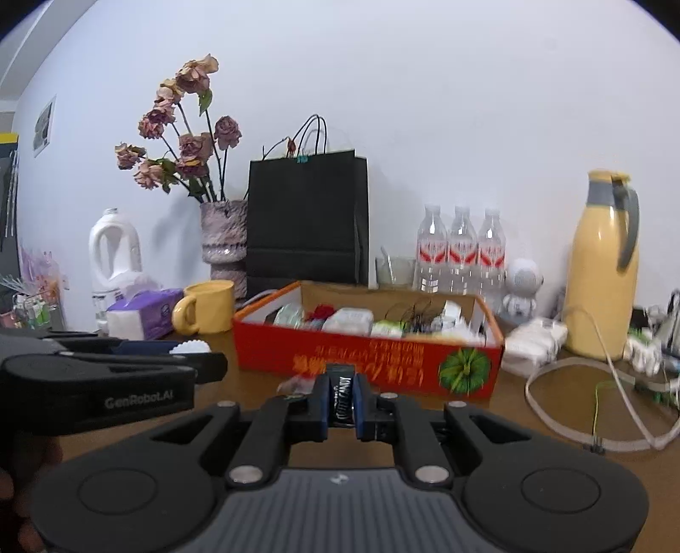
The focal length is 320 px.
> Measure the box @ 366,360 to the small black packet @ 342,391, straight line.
About 22.6 cm
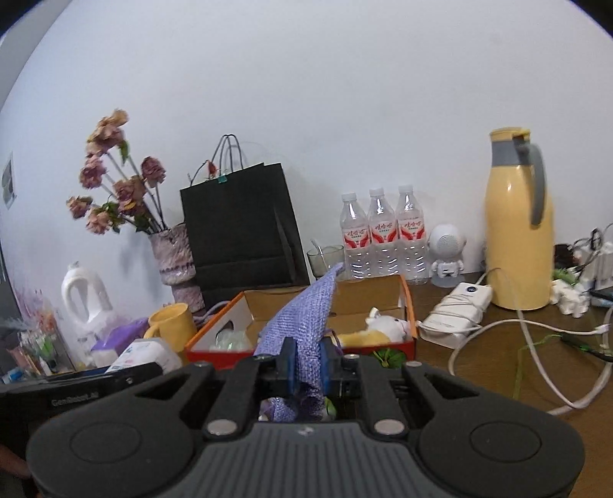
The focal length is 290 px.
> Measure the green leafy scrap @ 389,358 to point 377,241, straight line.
About 33.7 cm
